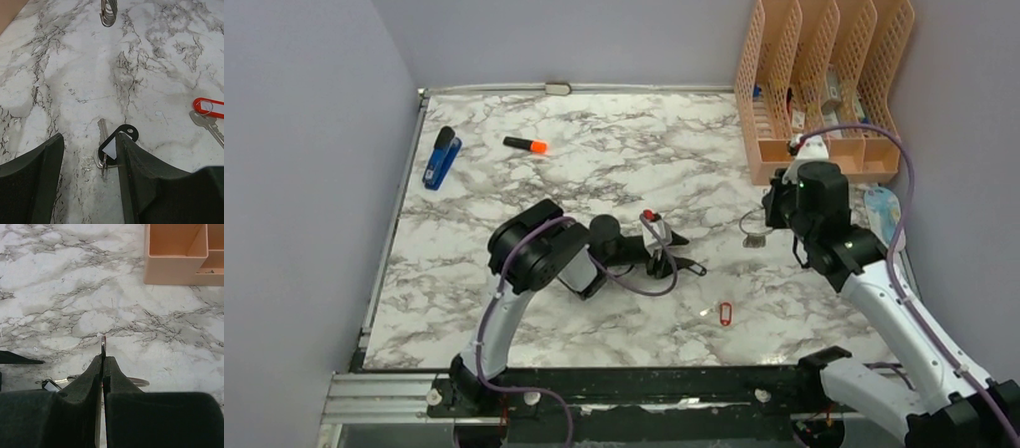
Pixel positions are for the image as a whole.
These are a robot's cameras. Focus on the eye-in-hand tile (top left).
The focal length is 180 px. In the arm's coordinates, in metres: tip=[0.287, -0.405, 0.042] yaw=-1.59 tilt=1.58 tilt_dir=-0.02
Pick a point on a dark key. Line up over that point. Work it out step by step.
Dark key: pixel (110, 147)
Where the gripper would land: (91, 152)
Error right in the image ≈ 0.018 m
Error up in the image ≈ 0.004 m
Image right, in the arm's axes = (cos(yaw), sin(yaw)) = (cos(-1.59), sin(-1.59)) = (-0.019, -1.000)
Image up, in the arm's axes = (-sin(yaw), cos(yaw)) = (1.000, -0.019)
Move = error right * image right + error up * image up = 0.018 * (-0.019, -1.000) + 0.004 * (1.000, -0.019) = (0.004, -0.018) m
New position = tip + move = (0.287, -0.405) + (0.004, -0.018) = (0.291, -0.423) m
Distance to move = sqrt(0.004^2 + (-0.018)^2) = 0.018 m
Lined up already (within 0.02 m)? 0.018 < 0.02, so yes
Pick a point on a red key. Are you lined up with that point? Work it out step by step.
Red key: pixel (218, 111)
Where the gripper would land: (91, 152)
Error right in the image ≈ 0.133 m
Error up in the image ≈ 0.043 m
Image right, in the arm's axes = (cos(yaw), sin(yaw)) = (cos(-1.59), sin(-1.59)) = (-0.019, -1.000)
Image up, in the arm's axes = (-sin(yaw), cos(yaw)) = (1.000, -0.019)
Move = error right * image right + error up * image up = 0.133 * (-0.019, -1.000) + 0.043 * (1.000, -0.019) = (0.040, -0.134) m
New position = tip + move = (0.287, -0.405) + (0.040, -0.134) = (0.327, -0.539) m
Distance to move = sqrt(0.040^2 + (-0.134)^2) = 0.140 m
Lined up (within 0.02 m)? 0.140 >= 0.02, so no
